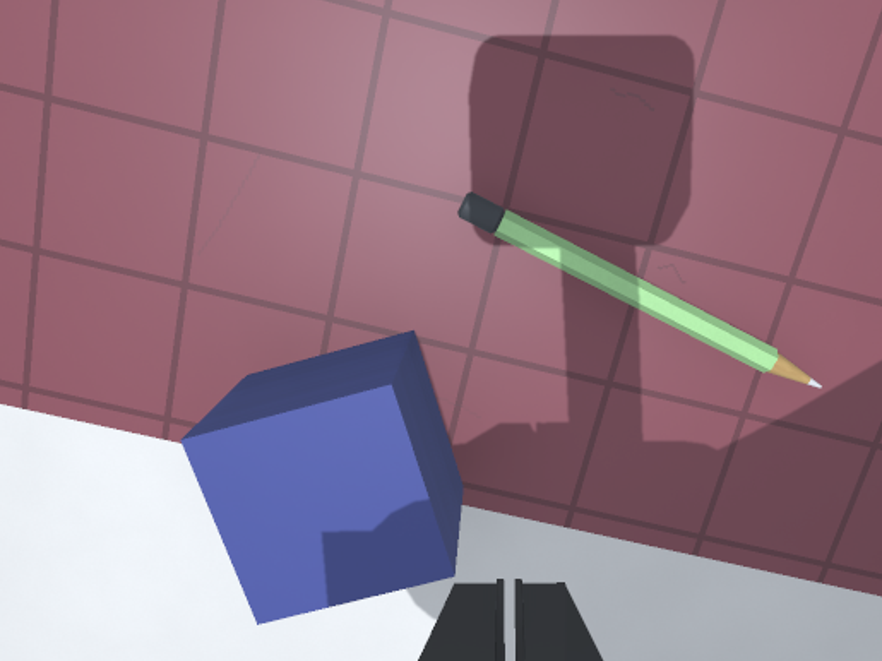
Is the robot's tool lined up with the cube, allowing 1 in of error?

Nope.

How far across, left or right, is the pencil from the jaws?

Right: 1.3 in.

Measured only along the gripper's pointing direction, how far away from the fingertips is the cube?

2.2 in.

